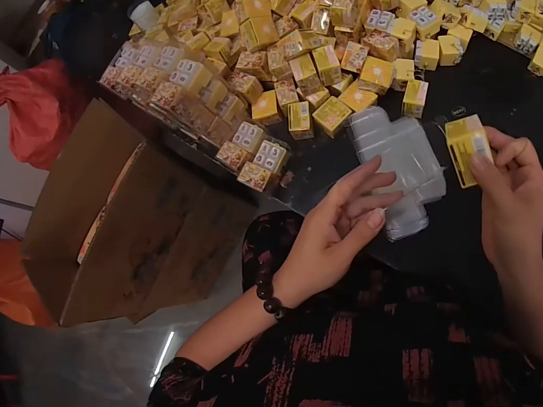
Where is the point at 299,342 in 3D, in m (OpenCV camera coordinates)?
(0.020, 0.126, 0.272)

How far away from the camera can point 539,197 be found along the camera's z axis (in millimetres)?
197

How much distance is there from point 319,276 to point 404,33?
0.404 meters

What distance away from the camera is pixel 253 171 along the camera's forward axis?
19.76 inches

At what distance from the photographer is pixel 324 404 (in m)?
0.220

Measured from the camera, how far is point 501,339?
210mm

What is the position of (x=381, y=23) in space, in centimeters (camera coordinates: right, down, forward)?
(16.6, -30.3, 44.6)

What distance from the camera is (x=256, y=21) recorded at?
0.457 meters

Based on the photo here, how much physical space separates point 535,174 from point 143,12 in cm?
82.6

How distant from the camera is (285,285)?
310 mm

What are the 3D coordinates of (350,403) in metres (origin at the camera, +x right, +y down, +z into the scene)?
(0.053, 0.161, 0.215)

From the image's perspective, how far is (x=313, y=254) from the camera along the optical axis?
29.3 centimetres

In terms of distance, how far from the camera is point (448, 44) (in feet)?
1.444

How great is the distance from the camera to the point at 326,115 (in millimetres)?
494

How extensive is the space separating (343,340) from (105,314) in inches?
25.51

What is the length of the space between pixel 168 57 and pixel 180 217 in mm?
425
